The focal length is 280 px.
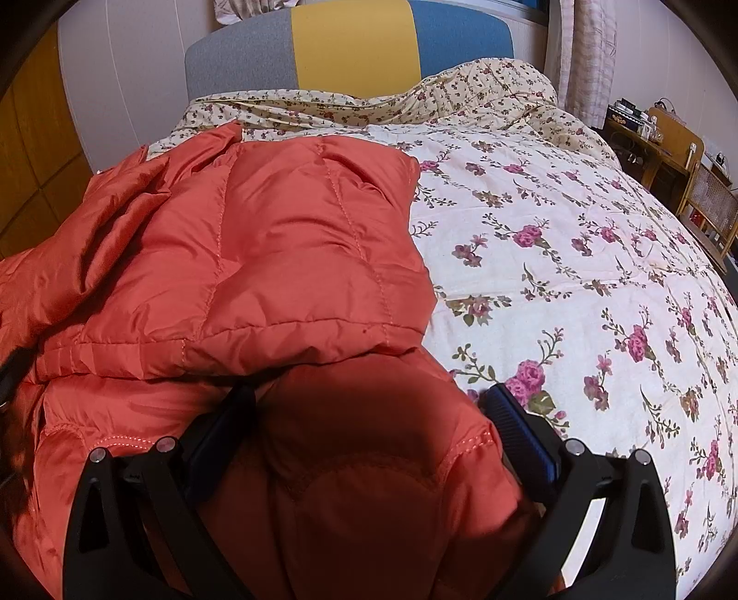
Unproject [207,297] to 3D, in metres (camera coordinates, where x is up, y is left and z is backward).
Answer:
(0.005, 0.070, -0.111)

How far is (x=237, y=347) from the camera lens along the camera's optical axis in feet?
0.304

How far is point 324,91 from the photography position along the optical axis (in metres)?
0.677

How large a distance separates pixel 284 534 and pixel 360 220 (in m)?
0.138

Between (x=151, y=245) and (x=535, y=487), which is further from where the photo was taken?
(x=151, y=245)

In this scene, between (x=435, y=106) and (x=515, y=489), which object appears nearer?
(x=515, y=489)

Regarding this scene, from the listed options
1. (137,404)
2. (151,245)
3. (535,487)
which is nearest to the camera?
(535,487)

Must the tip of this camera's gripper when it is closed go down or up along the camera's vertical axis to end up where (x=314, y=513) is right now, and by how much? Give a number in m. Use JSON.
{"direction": "down", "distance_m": 0.029}

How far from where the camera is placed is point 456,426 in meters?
0.080

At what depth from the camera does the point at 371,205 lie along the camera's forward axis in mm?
145

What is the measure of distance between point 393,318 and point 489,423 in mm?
52

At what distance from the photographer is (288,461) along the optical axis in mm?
86

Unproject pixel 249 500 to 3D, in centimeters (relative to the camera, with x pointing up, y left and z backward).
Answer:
(-6.5, 4.0, -7.4)

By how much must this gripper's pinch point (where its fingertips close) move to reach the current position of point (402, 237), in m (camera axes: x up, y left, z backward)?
(0.072, -0.016, -0.011)

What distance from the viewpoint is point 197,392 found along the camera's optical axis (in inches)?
3.93

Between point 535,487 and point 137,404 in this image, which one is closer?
point 535,487

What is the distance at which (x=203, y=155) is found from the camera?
0.712ft

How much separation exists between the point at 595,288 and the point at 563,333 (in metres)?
0.056

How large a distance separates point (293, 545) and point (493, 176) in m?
0.302

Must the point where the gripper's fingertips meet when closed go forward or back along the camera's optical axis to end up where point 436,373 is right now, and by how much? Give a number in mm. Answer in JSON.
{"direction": "back", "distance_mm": 25}

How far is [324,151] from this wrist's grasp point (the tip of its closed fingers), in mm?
143

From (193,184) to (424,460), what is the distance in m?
0.195

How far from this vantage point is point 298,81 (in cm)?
65.0

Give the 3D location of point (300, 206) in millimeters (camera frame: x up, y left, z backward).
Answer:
(50, 34, -132)

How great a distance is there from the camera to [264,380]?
0.104 meters

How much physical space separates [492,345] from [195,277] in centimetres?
14.6

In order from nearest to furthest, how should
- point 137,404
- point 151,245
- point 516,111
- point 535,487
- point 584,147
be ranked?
point 535,487 < point 137,404 < point 151,245 < point 584,147 < point 516,111
